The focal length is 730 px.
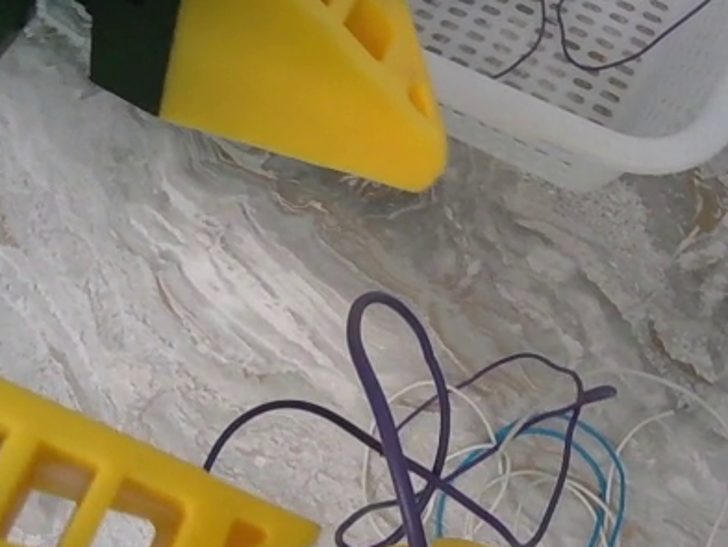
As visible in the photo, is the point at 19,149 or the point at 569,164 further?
the point at 19,149

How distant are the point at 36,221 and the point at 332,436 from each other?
0.622 ft

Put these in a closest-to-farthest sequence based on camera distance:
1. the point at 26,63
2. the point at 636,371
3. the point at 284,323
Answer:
the point at 636,371, the point at 284,323, the point at 26,63

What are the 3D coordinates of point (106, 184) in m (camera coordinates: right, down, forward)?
(-0.132, -0.046, 0.385)

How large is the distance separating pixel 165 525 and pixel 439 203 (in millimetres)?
287

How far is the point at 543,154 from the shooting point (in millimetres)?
318

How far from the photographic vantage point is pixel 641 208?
0.35 metres

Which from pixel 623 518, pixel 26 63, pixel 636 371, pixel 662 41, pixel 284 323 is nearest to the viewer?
pixel 623 518

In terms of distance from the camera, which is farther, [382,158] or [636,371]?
[636,371]

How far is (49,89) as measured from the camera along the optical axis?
1.343 ft

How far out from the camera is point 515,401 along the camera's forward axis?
1.069 ft

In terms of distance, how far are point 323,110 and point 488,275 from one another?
8.69 inches

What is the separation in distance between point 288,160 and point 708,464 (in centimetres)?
25.1

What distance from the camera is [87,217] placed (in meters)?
0.38

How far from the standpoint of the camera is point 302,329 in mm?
347

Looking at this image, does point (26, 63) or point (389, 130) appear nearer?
point (389, 130)

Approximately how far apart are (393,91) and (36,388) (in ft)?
0.92

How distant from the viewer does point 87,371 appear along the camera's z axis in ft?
1.15

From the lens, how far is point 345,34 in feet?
0.42

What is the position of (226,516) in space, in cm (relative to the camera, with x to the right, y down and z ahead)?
(-1.8, 3.1, 9.3)

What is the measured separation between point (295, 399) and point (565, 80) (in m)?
0.21

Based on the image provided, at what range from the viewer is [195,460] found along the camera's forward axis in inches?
12.98

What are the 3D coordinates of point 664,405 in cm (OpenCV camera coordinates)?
(13.7, 6.0, 31.9)
